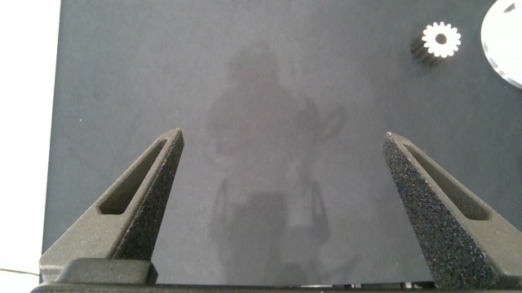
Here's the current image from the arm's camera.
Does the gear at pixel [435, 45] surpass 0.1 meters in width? nope
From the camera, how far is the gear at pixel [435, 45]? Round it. The depth is 0.29 meters.
